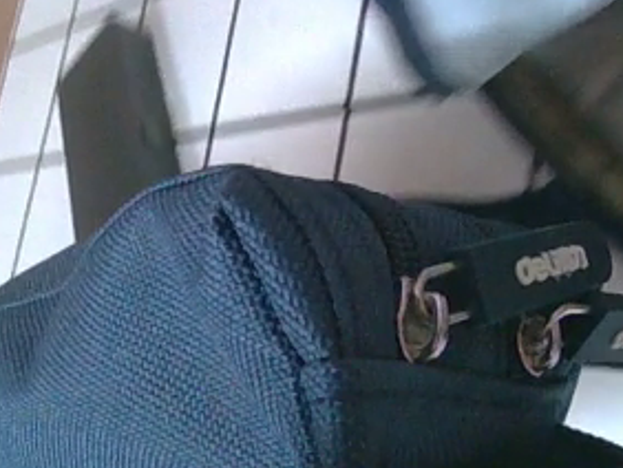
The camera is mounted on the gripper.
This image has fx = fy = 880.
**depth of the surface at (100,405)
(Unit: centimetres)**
11.6 cm

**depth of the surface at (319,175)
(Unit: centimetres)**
38.7 cm

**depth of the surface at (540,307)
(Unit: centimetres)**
11.1 cm

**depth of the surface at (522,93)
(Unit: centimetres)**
25.4 cm

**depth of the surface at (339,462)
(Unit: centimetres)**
8.9 cm

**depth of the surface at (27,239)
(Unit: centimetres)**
58.4 cm

